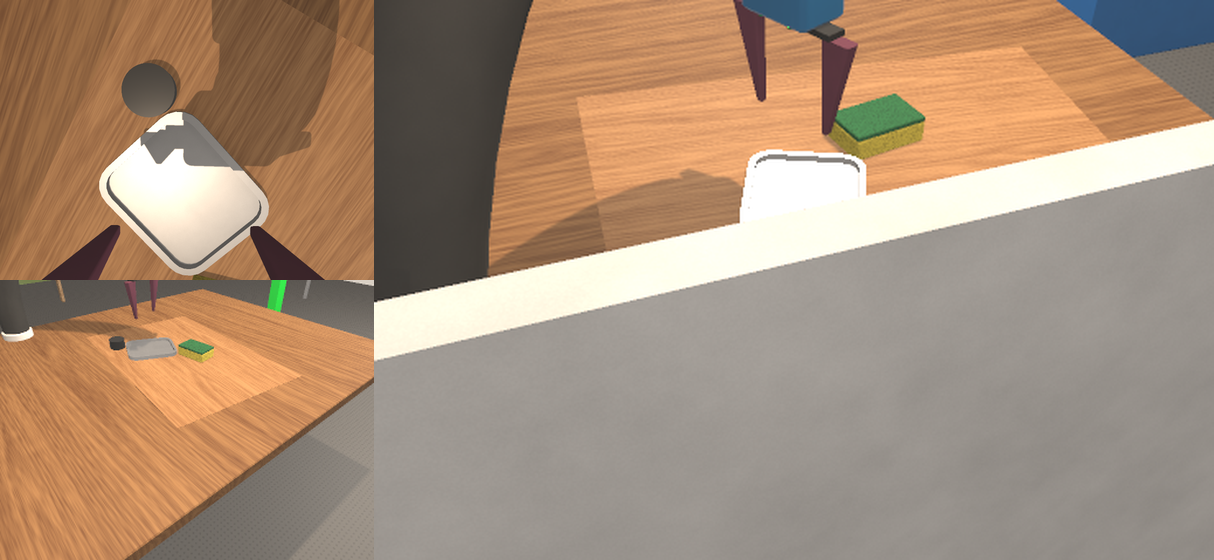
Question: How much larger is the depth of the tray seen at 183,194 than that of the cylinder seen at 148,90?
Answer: 0.036 metres

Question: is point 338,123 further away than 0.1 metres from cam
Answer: Yes

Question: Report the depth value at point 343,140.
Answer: 0.247 metres

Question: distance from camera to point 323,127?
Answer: 0.246 metres

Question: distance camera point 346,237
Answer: 0.262 metres

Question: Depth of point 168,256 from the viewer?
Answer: 0.261 metres

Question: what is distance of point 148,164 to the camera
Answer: 0.255 metres

